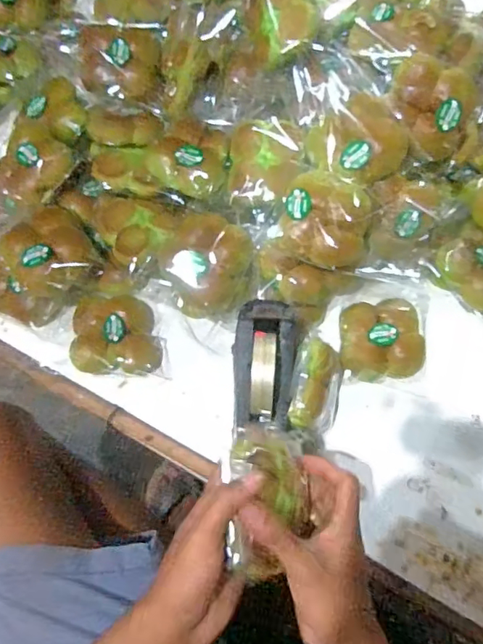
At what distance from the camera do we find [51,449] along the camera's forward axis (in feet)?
1.765

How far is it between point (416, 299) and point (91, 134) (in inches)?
20.15

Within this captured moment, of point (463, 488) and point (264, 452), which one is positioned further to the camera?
point (463, 488)

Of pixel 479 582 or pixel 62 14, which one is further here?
pixel 62 14

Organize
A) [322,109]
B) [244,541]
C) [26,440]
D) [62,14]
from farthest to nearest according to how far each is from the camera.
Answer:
1. [62,14]
2. [322,109]
3. [26,440]
4. [244,541]

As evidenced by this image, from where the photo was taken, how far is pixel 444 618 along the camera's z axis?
1.925 feet

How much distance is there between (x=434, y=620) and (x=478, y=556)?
0.089 meters

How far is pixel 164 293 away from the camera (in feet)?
2.396

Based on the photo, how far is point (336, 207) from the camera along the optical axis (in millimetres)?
610

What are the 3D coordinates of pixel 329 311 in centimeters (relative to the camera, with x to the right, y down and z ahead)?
(12.0, -1.4, 70.3)

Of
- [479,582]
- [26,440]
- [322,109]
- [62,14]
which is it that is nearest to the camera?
[26,440]

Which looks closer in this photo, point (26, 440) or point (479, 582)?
point (26, 440)

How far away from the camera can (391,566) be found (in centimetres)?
60.4

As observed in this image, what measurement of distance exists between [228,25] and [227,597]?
2.531ft

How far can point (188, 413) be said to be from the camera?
0.682 m

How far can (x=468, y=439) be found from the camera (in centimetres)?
65.6

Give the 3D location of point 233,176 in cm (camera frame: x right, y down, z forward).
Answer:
(-1.0, -19.3, 68.8)

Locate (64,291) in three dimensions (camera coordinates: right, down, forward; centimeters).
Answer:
(-22.9, -4.0, 66.6)

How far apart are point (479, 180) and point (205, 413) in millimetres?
471

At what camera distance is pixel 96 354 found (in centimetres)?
67.9

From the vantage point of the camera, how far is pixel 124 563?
0.484 meters

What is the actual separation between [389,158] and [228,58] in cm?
32.6

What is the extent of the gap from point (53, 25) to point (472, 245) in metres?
0.739
